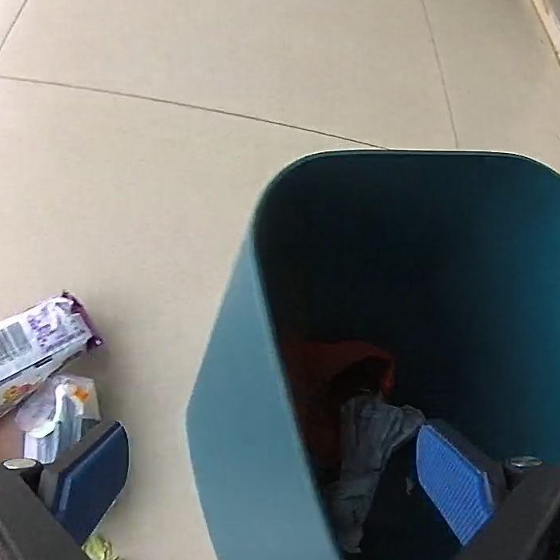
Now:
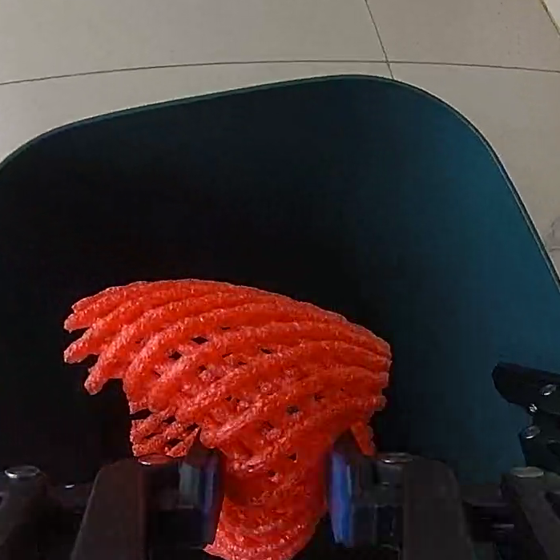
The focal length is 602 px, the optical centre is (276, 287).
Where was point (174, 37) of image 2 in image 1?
[283, 98]
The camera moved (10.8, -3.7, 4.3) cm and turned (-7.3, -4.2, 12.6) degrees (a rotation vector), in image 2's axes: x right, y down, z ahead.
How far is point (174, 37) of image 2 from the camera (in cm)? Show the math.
Same point in image 1: (283, 98)
Lens distortion: too large to triangulate
Depth ~ 59.9 cm
